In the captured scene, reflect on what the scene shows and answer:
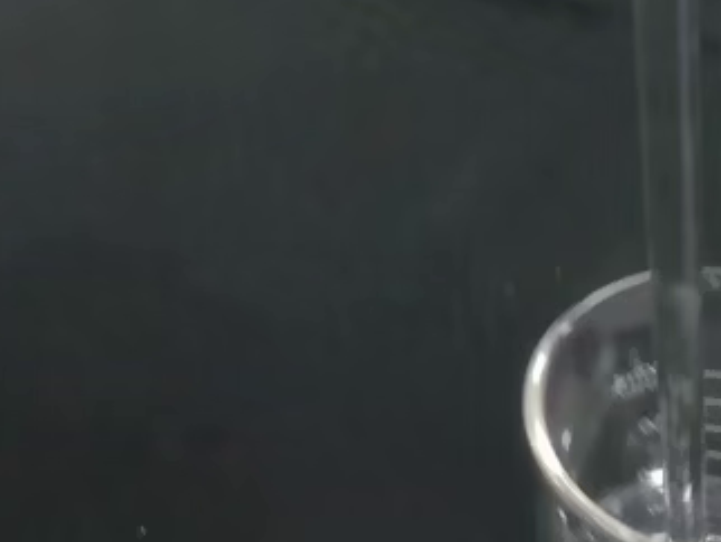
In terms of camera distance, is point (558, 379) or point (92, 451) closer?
point (558, 379)

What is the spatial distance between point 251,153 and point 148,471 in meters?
0.13

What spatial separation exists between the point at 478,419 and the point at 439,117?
0.437 ft

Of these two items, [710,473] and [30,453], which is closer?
[710,473]

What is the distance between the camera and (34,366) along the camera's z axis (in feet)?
1.32

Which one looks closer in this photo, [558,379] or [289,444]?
[558,379]

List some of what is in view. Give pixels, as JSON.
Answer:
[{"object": "beaker", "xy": [717, 529]}, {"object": "rod", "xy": [666, 83]}]

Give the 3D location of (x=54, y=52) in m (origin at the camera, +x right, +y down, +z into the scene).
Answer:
(-0.114, -0.082, 0.518)

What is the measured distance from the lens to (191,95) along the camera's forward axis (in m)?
0.49

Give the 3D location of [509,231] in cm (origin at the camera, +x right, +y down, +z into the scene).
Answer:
(4.6, -1.2, 42.3)

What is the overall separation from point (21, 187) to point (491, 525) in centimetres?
20.7

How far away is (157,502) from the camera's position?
0.36 meters

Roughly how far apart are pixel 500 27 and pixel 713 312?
0.26m

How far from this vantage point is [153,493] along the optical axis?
1.203 feet

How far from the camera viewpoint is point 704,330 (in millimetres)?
269

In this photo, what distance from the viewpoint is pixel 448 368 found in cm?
38.6

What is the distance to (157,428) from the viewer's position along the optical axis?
382 millimetres

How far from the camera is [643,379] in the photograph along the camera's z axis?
0.28 meters
